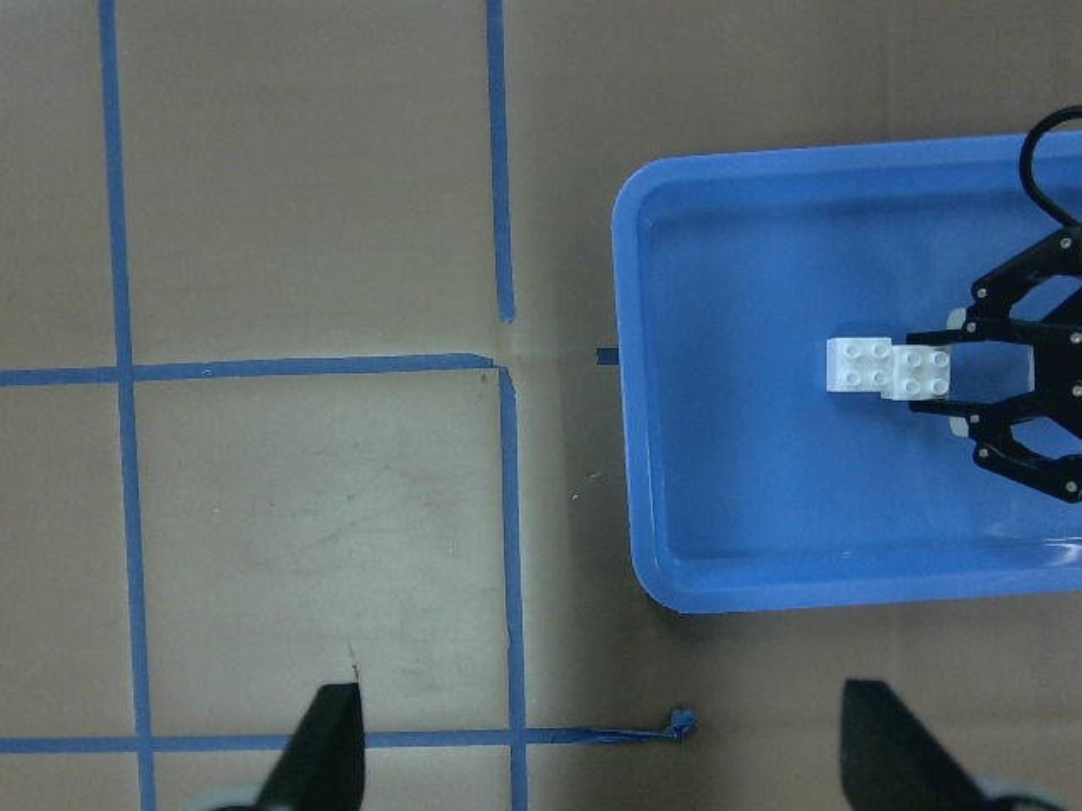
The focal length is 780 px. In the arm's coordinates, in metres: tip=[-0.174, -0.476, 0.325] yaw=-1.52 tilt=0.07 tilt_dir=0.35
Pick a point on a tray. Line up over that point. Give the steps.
Tray: pixel (783, 494)
Where the gripper would land: (577, 480)
Offset right in the picture ≈ 0.129 m
Offset up in the picture ≈ -0.010 m
Picture right, in the arm's axes = (cos(yaw), sin(yaw)) = (cos(-1.52), sin(-1.52)) = (0.051, -0.999)
Picture up, in the arm's axes = (-sin(yaw), cos(yaw)) = (0.999, 0.051)
Move = offset right * picture right + offset up * picture up = 0.129 * (0.051, -0.999) + (-0.010) * (0.999, 0.051) = (-0.003, -0.129) m
Target = tip + move = (-0.174, -0.476) + (-0.003, -0.129) = (-0.177, -0.605) m
Distance to move = sqrt((-0.003)^2 + (-0.129)^2) = 0.129 m
Lined up to begin with (within 0.02 m)? 0.129 >= 0.02, so no
